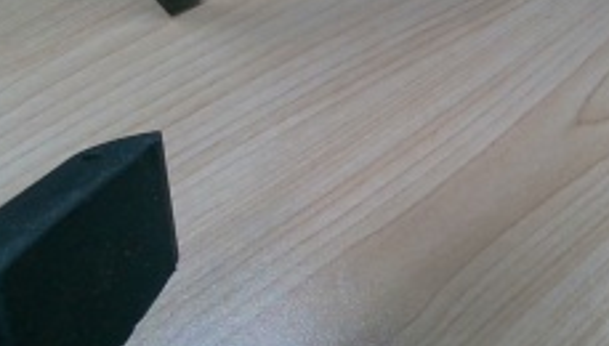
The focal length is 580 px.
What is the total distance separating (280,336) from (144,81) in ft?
0.377

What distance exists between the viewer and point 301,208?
0.573 ft

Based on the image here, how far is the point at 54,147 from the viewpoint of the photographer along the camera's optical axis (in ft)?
0.683

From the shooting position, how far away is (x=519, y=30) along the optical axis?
20.4 cm

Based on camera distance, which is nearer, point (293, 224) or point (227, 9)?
point (293, 224)

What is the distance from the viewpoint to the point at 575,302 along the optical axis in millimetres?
141

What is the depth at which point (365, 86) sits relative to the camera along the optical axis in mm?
201

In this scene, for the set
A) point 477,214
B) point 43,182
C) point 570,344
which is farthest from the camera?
point 477,214

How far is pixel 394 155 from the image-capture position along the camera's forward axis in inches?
7.08

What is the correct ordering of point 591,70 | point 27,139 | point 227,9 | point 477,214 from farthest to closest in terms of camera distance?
point 227,9
point 27,139
point 591,70
point 477,214

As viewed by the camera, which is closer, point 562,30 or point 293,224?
point 293,224

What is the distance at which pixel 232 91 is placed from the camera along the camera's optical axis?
0.691ft

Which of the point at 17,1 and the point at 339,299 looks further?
the point at 17,1

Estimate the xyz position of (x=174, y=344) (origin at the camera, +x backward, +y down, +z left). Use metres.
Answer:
(-0.157, 0.043, 0.032)

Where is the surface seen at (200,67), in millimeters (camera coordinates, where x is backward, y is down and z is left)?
(-221, -40, 38)

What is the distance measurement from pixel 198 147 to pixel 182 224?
0.096 feet

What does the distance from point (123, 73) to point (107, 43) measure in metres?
0.022

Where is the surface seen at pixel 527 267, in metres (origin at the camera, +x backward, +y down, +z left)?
(-0.149, 0.025, -0.060)

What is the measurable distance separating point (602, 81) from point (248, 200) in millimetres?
124

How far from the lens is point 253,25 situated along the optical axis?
0.232m

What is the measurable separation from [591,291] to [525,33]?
0.103 meters

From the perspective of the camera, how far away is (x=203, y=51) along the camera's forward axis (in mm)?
227
